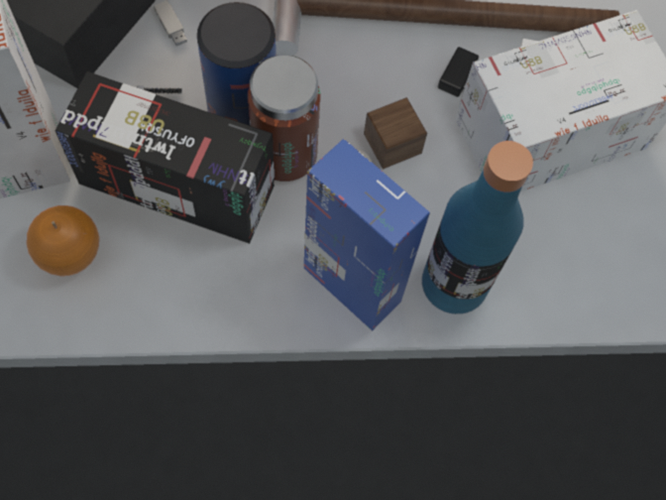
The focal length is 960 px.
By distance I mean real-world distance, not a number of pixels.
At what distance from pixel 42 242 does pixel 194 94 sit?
0.711 ft

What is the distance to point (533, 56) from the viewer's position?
835 mm

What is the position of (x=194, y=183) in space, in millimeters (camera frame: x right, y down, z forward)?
(-113, -54, 783)

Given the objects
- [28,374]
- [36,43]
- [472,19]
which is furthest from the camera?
[28,374]

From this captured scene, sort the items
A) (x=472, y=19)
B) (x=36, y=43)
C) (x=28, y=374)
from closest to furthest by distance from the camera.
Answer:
(x=36, y=43)
(x=472, y=19)
(x=28, y=374)

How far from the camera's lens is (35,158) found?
2.707 feet

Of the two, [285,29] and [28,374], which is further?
[28,374]

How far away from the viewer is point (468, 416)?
5.517 feet

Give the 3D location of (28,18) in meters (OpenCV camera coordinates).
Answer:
(-0.273, -0.207, 0.858)

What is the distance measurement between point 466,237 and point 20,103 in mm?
360

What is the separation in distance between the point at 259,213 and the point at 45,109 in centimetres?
20.4

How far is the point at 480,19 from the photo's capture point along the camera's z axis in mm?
944

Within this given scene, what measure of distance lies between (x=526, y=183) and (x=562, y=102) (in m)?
0.090

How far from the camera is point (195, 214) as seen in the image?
845mm

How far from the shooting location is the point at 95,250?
82.3 cm

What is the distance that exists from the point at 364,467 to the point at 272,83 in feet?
3.282

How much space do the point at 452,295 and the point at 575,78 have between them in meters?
0.214

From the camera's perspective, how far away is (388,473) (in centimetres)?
163.8

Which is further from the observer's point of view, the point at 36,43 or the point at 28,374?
the point at 28,374

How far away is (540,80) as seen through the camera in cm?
82.6

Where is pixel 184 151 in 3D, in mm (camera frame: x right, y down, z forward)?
(-121, -80, 784)

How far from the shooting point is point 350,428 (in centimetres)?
166.5
